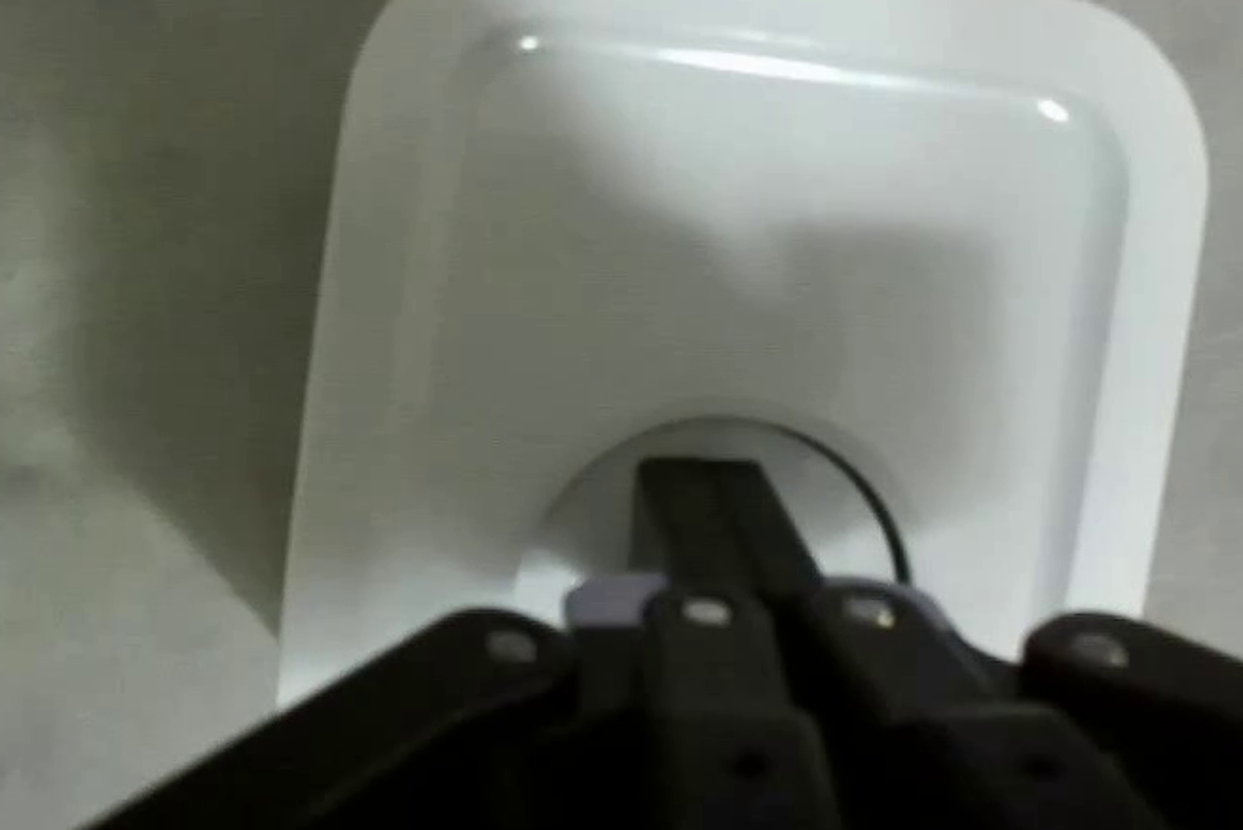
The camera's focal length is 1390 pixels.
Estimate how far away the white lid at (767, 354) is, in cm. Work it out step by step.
Physical size ≈ 10.4 cm
Opposite edges: (317, 302), (1176, 402)
Size in pixels = sqrt((1176 - 317)^2 + (402 - 302)^2) = 865 px
Distance from the camera = focal length * physical size / size in pixels = 1390 * 10.4 / 865 = 16.7 cm
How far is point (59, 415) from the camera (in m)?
0.33
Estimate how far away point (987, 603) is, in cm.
17.2
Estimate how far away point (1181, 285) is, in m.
0.17
